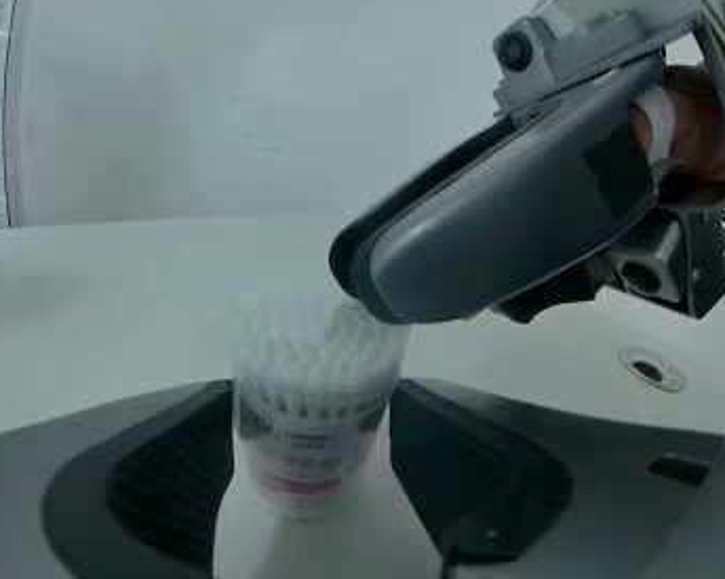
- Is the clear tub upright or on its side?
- upright
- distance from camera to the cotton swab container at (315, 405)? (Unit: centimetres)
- approximately 9 centimetres
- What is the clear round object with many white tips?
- a tub of cotton swabs
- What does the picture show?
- A clear tub of cotton swabs stands on a white table between the dark jaws of a gripper, with another hand-held gripper reaching in from the upper right.
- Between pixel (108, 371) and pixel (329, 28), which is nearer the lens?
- pixel (108, 371)
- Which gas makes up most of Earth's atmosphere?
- nitrogen
